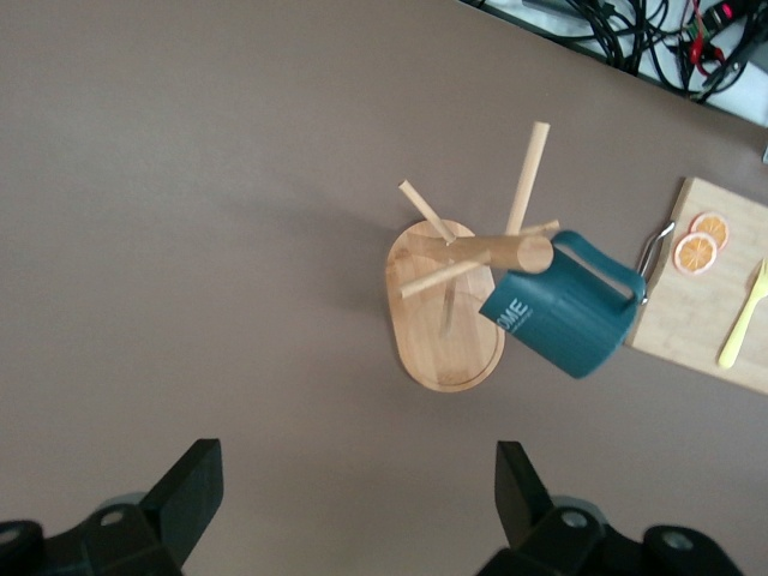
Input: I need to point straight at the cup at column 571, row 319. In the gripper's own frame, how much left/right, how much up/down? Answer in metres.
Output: 0.145 metres to the right, then 0.027 metres up.
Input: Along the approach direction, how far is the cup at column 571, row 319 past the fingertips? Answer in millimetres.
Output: Around 178 millimetres.
